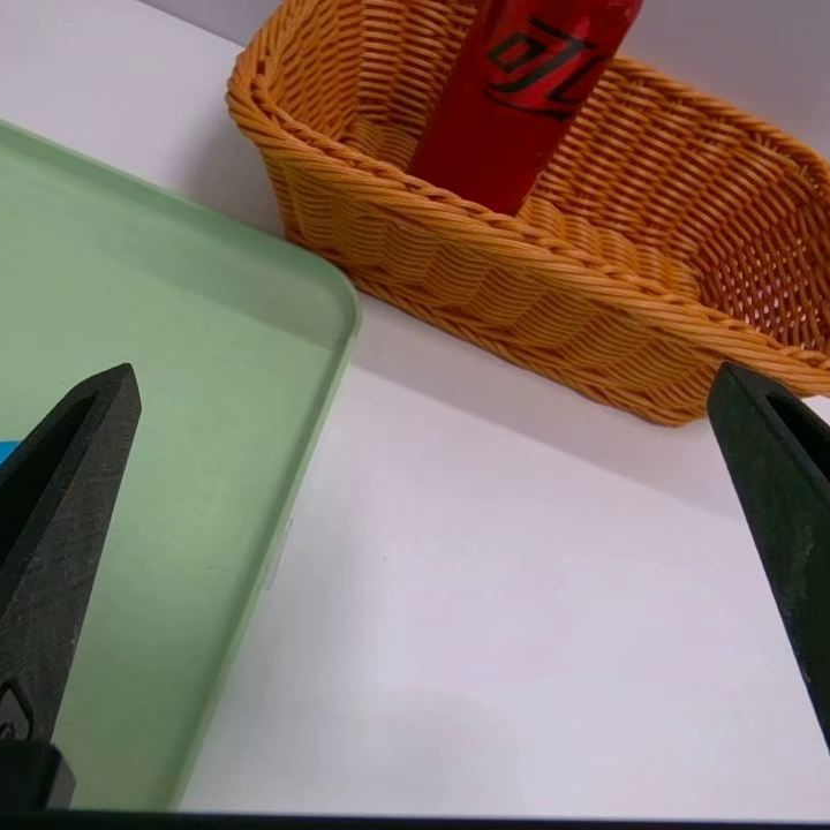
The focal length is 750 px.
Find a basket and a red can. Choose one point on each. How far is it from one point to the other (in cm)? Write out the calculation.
Basket: at (676, 263), depth ≈ 43.6 cm
Red can: at (537, 53), depth ≈ 27.8 cm
Gap across the image ≈ 12.8 cm
Depth gap = 43.6 - 27.8 = 15.8 cm
Straight-line distance = √(gap across the image² + depth gap²) = √(12.8² + 15.8²) = 20.3 cm
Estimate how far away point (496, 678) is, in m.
0.27
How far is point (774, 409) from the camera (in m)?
0.10
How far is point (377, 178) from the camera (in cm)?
27.7
